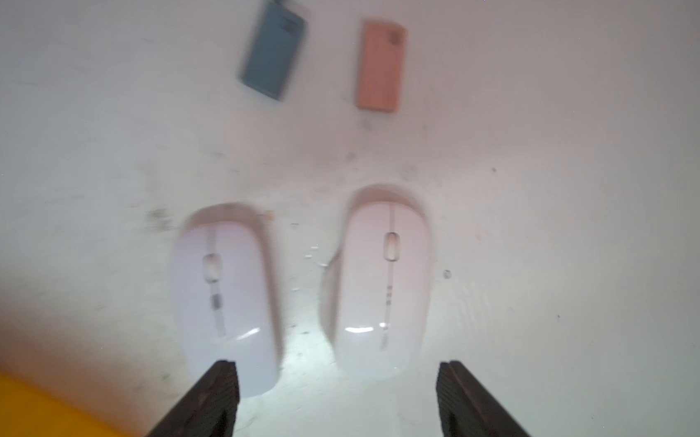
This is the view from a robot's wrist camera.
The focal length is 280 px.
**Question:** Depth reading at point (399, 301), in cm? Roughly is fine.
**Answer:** Somewhere near 19 cm.

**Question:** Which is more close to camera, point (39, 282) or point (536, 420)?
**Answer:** The nearer one is point (39, 282).

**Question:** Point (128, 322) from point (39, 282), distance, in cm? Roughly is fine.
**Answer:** About 6 cm, straight-line.

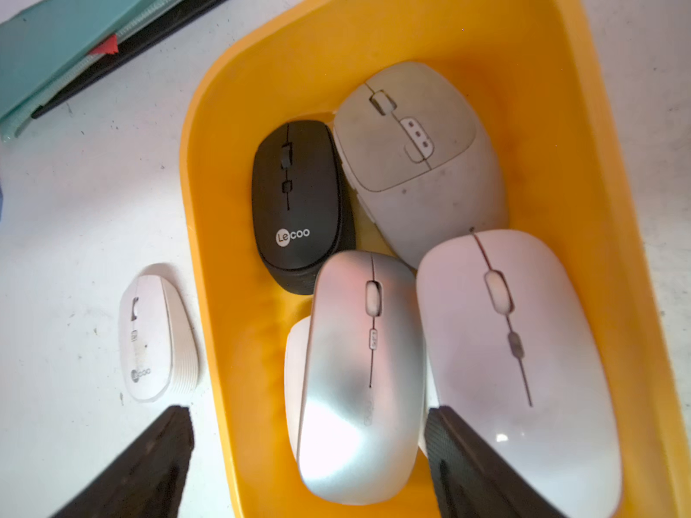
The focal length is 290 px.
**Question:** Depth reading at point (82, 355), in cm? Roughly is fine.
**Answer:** Somewhere near 25 cm.

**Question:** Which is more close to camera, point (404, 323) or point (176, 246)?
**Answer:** The nearer one is point (404, 323).

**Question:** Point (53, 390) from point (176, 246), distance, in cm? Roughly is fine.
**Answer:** About 22 cm, straight-line.

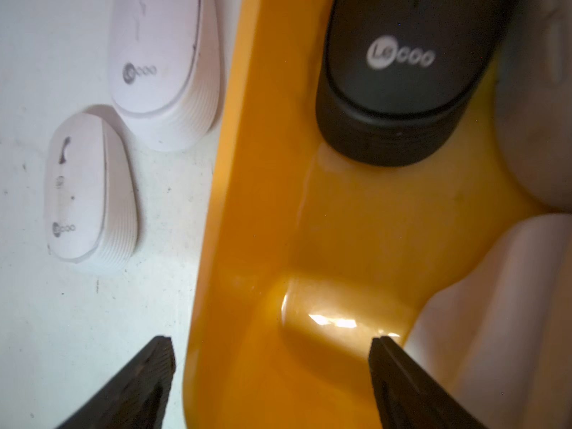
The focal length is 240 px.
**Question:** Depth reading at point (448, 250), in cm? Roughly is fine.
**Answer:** Somewhere near 11 cm.

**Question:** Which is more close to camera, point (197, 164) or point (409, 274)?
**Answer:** The nearer one is point (409, 274).

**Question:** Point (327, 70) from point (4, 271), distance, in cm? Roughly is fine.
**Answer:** About 31 cm, straight-line.

